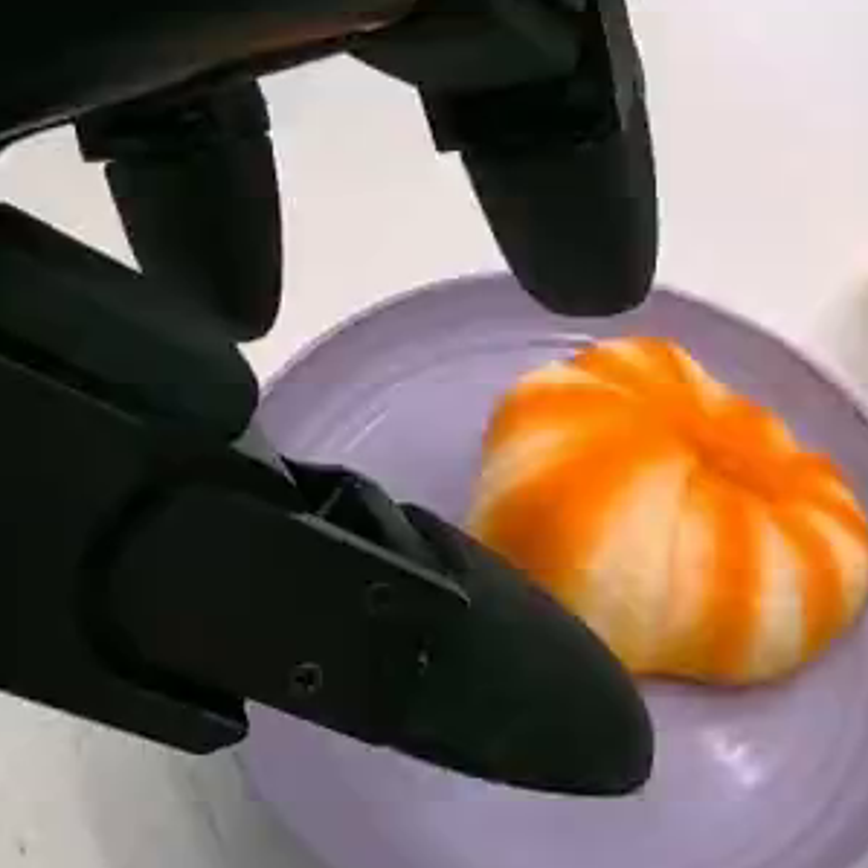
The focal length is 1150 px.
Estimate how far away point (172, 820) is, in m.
0.280
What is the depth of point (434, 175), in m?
0.442
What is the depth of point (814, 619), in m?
0.290
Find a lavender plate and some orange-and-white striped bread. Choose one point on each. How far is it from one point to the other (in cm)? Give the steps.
Lavender plate: at (669, 843), depth ~ 27.4 cm
Orange-and-white striped bread: at (669, 509), depth ~ 28.8 cm
Offset in the image plane ~ 7.9 cm
Depth offset = 28.8 - 27.4 = 1.4 cm
Distance = sqrt(offset in the image plane**2 + depth offset**2) = sqrt(7.9**2 + 1.4**2) = 8.0 cm
